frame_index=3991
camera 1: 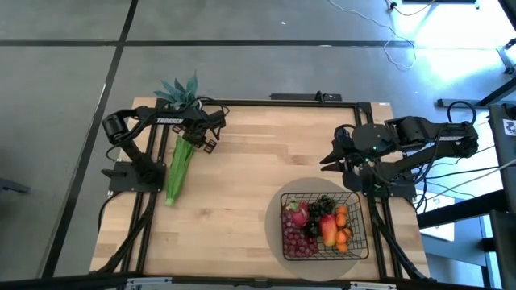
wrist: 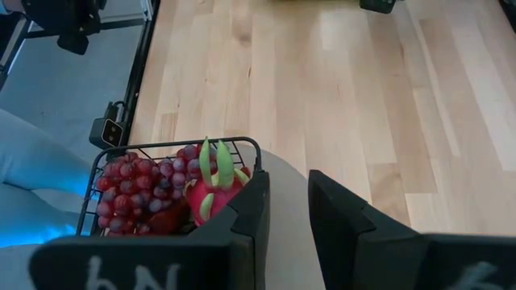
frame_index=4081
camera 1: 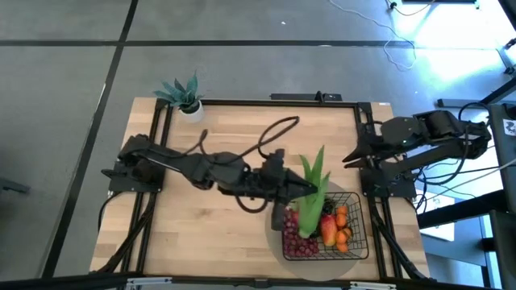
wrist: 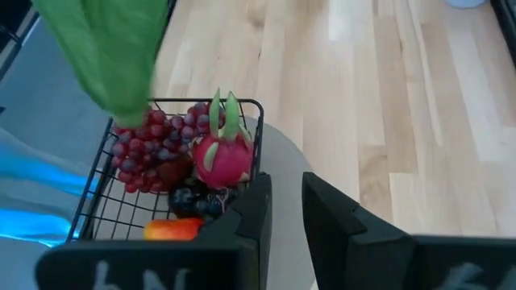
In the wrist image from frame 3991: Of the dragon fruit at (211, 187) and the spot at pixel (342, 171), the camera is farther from the spot at pixel (342, 171).
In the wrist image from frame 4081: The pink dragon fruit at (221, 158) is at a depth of 0.349 metres.
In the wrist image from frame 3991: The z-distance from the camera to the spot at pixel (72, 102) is 1.667 metres.
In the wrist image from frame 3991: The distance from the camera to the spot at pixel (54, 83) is 1.764 metres.
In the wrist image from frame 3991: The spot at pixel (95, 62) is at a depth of 1.783 metres.
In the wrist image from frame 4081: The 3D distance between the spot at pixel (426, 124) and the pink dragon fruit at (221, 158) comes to 0.363 metres.
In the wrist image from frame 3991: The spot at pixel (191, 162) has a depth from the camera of 0.320 metres.
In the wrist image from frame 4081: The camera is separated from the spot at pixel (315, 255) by 0.084 metres.
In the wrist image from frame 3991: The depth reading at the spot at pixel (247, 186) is 0.091 metres.
